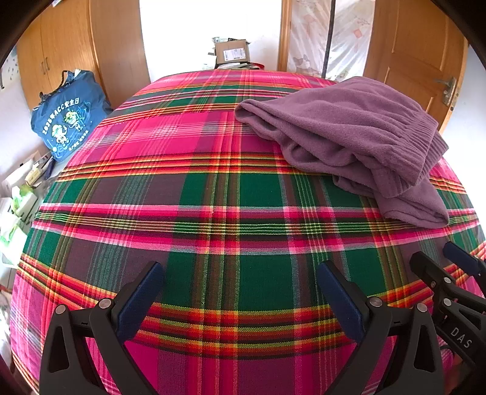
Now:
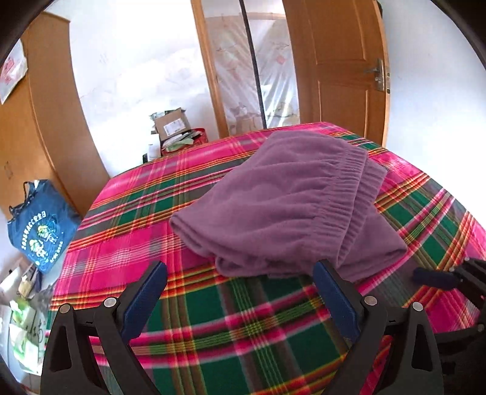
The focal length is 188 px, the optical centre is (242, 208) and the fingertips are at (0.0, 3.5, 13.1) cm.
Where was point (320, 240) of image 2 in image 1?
[407, 152]
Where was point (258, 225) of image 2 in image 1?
[349, 123]
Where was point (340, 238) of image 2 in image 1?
[423, 158]
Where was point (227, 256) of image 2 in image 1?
[307, 142]
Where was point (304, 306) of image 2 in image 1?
[363, 225]
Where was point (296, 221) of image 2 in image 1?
[385, 131]
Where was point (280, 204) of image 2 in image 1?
[371, 115]
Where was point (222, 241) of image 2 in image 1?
[310, 124]
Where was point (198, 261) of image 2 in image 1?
[260, 149]
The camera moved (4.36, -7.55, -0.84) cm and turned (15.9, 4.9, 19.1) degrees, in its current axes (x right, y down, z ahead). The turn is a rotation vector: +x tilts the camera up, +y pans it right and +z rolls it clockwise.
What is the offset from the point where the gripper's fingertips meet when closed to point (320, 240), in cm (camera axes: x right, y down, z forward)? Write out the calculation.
In image 1: (407, 152)
Lens distortion: too large to triangulate
Depth by eye ≈ 14.6 cm
Right of the camera ≈ 6.5 cm
Down from the camera ≈ 2.6 cm
Offset = (right, down, depth) − fingertips = (6.5, 2.6, 14.6) − (0.0, 3.5, 13.1) = (6.5, -0.9, 1.5) cm
Between the fingers? no
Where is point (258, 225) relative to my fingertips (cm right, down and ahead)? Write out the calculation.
In image 1: (349, 123)
Lens distortion: too large to triangulate
Depth by eye ≈ 18.1 cm
Right of the camera = (x − centre x) × depth ÷ focal length = (258 − 242) × 18.1 ÷ 188 = 1.5 cm
Down from the camera = (y − centre y) × depth ÷ focal length = (225 − 208) × 18.1 ÷ 188 = 1.6 cm
Offset = (right, down, depth) − fingertips = (1.5, 1.6, 18.1) − (0.0, 3.5, 13.1) = (1.5, -1.9, 5.0) cm
Between the fingers? no
